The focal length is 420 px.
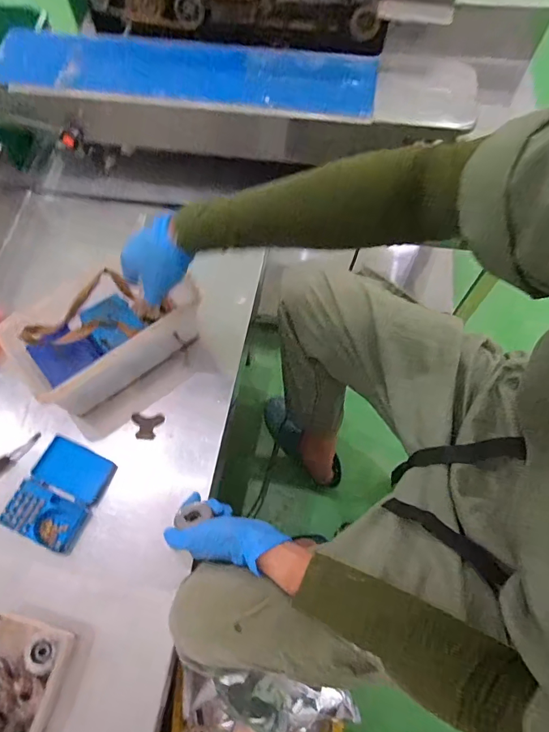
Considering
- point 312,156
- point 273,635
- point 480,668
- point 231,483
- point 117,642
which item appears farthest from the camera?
point 231,483

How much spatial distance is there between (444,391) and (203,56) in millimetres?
696

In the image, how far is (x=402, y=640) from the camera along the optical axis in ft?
1.229

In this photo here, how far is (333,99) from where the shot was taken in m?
0.750

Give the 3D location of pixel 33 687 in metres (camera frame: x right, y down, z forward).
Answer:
(-0.297, 0.397, 0.444)

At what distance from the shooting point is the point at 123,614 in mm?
565

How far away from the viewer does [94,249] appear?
82.4 cm

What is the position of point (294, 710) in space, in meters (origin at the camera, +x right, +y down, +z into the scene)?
(0.031, 0.542, 0.583)

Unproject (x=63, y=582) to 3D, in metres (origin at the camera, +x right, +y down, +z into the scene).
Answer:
(-0.308, 0.317, 0.552)

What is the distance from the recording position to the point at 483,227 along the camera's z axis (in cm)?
36.5

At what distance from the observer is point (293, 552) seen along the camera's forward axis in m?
0.441

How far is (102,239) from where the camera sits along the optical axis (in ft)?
2.720

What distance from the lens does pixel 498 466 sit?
47.9 centimetres

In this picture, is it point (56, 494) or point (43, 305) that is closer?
point (56, 494)

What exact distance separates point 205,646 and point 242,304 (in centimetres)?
52.5

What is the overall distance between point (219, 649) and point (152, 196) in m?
0.767

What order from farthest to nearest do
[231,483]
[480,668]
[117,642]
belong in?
[231,483], [117,642], [480,668]

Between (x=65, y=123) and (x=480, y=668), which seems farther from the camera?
(x=65, y=123)

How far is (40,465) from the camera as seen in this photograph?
580 mm

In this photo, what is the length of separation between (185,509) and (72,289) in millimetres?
511

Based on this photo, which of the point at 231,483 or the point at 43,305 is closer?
the point at 43,305

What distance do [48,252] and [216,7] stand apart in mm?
494

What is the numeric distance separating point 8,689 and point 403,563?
1.630ft
